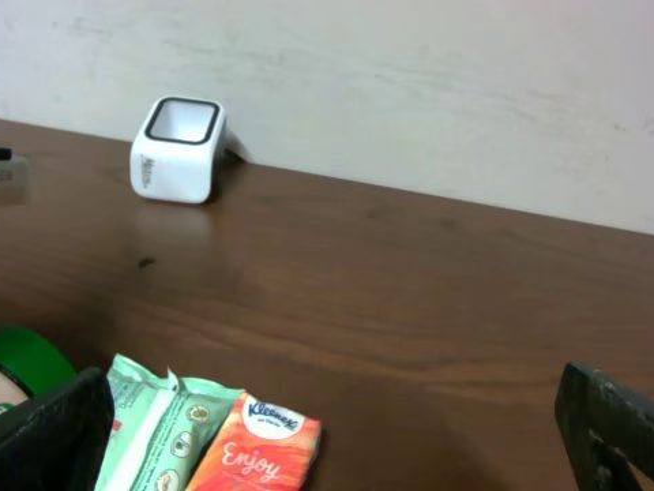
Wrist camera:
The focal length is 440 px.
If the image were flipped left-to-right, on which side of the green-and-white package near [172, 409] would the green-lidded plastic jar near [8, 367] be, right or left?
Right

Which way would a fan aimed from the green-and-white package near [172, 409] at the green-lidded plastic jar near [8, 367] push the air, left or right as seen by the camera?
Left

